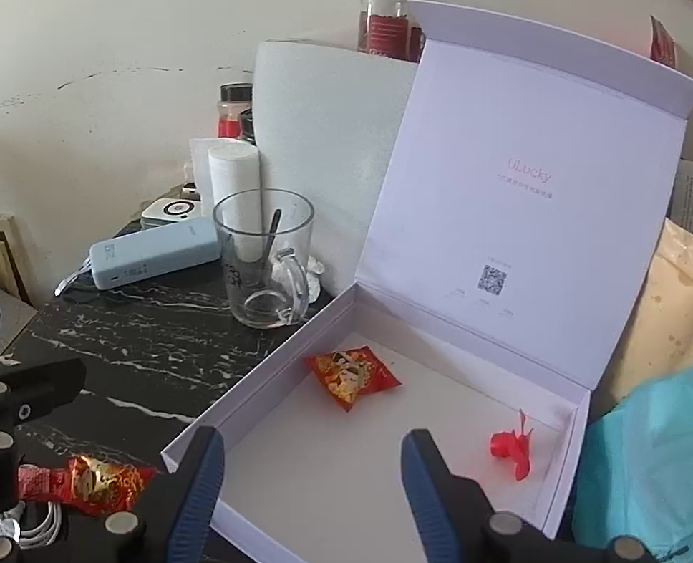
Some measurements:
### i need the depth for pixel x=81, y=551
Its depth is about 5.6 centimeters.

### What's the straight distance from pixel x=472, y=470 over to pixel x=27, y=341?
~43.7 centimeters

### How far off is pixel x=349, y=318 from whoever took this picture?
Depth: 39.4 centimeters.

